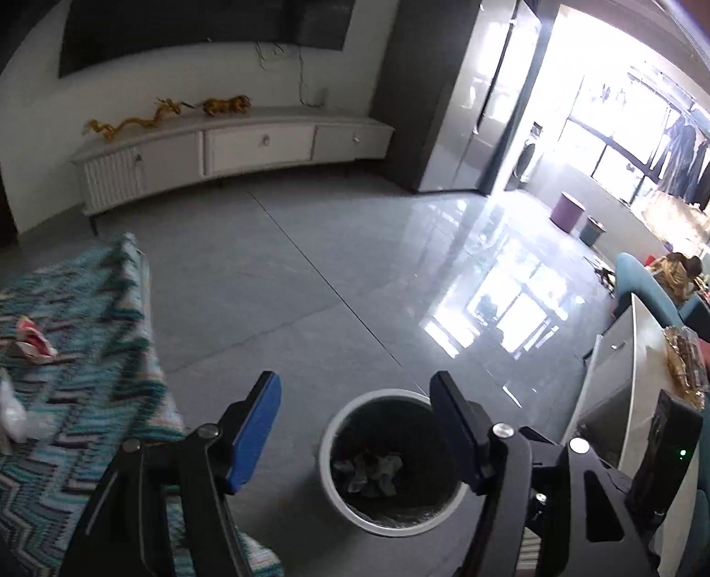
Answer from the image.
Question: Please report the distance between the lens and the grey tiled floor at pixel column 277, row 285.
Answer: 0.93 metres.

Question: How far away from the viewer does the spot at column 270, row 187 sit?
Answer: 1.42 metres.

Question: The spot at column 293, row 200 is how far from the camera?
Answer: 1.36 metres.

